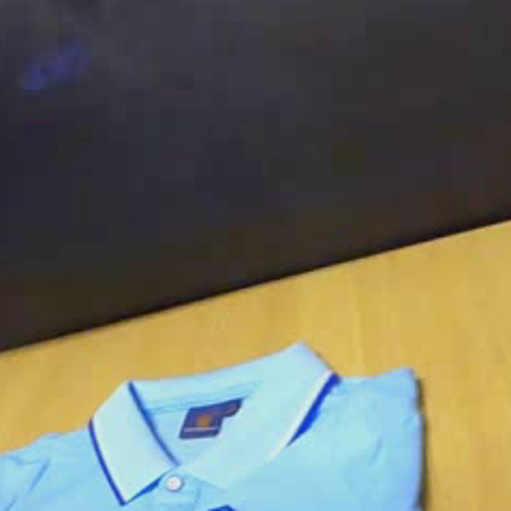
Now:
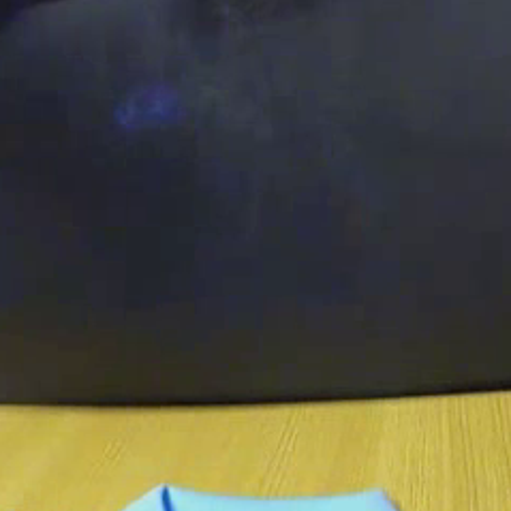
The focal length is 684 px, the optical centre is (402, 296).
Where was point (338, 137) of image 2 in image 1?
[209, 68]
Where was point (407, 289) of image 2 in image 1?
[293, 181]
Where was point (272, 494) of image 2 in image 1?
[216, 366]
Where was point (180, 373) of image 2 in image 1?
[124, 289]
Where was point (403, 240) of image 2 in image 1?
[280, 141]
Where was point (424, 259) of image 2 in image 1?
[301, 154]
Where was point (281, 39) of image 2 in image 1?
out of view
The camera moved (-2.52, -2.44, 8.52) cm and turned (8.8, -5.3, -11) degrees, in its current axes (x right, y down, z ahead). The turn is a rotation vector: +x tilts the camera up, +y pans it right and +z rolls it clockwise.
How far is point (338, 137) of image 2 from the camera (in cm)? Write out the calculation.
Same point in image 1: (209, 68)
Lens distortion: too large to triangulate
Depth by eye ~ 39.3 cm
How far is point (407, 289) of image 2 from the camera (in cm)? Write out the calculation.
Same point in image 1: (293, 181)
Lens distortion: too large to triangulate
Depth by eye ~ 43.5 cm
